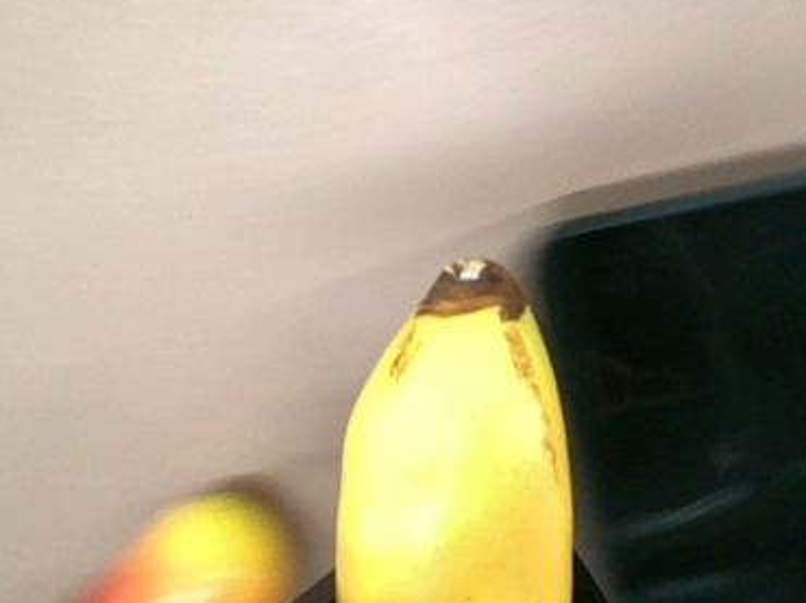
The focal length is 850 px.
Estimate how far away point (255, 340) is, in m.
0.315
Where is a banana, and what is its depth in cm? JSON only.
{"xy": [454, 514], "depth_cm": 12.0}
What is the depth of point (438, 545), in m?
0.120
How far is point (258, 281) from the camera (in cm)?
31.0
